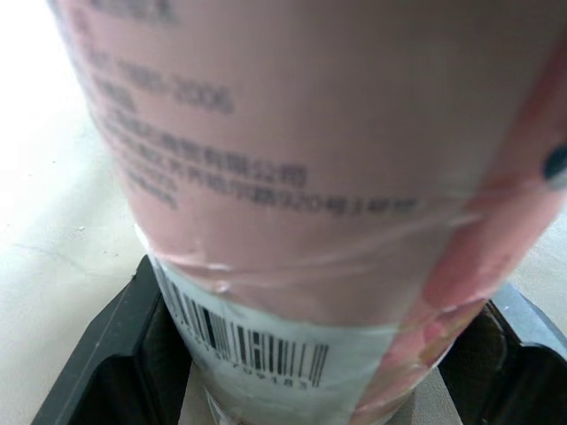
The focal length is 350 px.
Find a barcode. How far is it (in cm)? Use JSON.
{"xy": [252, 344], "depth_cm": 5.3}
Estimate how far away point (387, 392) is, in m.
0.062
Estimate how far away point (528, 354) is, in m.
0.059
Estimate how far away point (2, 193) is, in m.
0.120
